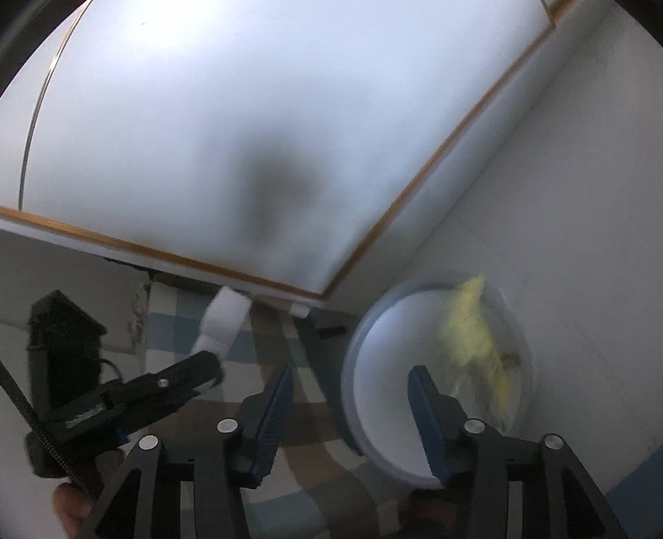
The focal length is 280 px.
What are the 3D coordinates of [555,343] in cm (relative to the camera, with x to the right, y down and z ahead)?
(31.8, 9.7, 29.5)

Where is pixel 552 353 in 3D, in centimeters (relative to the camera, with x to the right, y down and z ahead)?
(31.3, 11.1, 29.5)

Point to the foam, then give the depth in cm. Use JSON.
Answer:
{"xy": [221, 319], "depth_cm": 16.0}

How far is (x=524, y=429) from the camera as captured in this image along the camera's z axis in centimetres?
28.7

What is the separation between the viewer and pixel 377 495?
9.16 inches

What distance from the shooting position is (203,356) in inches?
5.75

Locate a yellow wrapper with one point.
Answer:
(473, 328)

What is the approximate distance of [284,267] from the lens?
0.444 metres

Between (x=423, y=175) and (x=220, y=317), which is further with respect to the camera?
(x=423, y=175)

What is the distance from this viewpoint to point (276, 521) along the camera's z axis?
0.595ft

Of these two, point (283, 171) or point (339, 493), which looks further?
point (283, 171)

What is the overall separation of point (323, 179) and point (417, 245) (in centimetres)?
24.0

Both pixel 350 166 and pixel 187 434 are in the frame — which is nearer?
pixel 187 434

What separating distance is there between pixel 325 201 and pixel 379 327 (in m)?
0.199

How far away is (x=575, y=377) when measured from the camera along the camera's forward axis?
254 mm

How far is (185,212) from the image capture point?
1.048ft

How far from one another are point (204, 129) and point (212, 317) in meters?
0.228

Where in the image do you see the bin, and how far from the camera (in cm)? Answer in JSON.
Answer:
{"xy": [380, 347], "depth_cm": 30.2}

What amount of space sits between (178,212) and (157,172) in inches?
2.45

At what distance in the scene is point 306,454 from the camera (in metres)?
0.290
